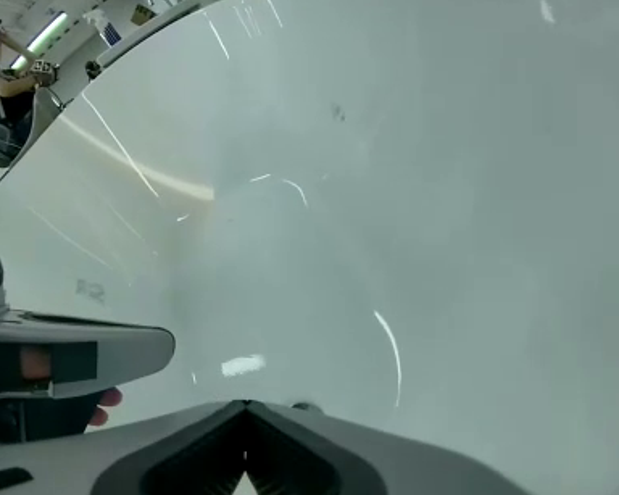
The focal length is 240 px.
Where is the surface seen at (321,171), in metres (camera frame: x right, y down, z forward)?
(0.025, -0.139, 0.458)

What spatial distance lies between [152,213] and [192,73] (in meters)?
0.444

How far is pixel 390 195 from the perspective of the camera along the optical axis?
0.305 meters

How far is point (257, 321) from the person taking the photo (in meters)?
0.399

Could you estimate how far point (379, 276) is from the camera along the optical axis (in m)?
0.344

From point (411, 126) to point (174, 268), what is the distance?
561mm

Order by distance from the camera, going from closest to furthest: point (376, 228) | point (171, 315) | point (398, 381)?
point (398, 381) < point (376, 228) < point (171, 315)

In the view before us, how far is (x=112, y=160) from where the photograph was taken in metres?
0.571

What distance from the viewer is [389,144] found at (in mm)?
274

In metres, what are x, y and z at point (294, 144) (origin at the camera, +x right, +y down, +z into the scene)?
(-0.027, -0.224, 0.526)

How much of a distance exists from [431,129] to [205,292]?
18.43 inches

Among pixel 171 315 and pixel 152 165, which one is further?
pixel 152 165

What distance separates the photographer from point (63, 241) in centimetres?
30.8

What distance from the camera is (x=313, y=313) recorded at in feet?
1.234

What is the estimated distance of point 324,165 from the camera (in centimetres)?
44.2

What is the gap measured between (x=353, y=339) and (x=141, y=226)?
1.901 feet

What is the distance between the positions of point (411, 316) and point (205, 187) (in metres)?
0.687

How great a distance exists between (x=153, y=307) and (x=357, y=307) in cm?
39.1

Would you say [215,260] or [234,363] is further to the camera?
[215,260]

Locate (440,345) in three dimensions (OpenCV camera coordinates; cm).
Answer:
(15.5, 10.5, 26.1)

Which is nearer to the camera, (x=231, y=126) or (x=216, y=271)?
(x=216, y=271)

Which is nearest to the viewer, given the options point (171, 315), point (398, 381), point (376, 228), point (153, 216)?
point (398, 381)

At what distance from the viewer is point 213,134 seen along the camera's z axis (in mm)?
688
